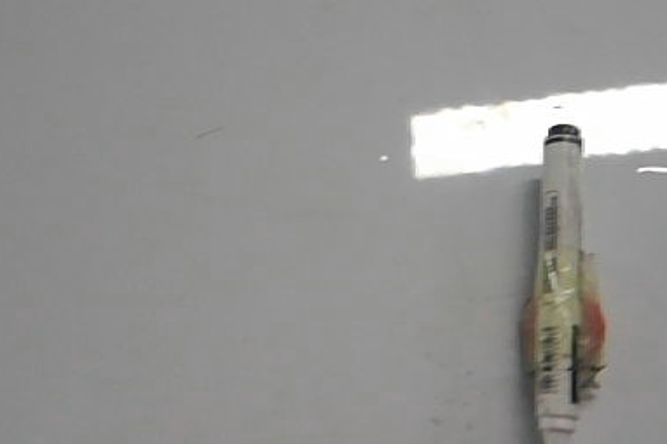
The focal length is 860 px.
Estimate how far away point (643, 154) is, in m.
0.346
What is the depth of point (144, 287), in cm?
33.1
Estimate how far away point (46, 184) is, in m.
0.344
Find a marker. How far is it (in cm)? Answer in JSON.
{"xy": [564, 324], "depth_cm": 29.9}
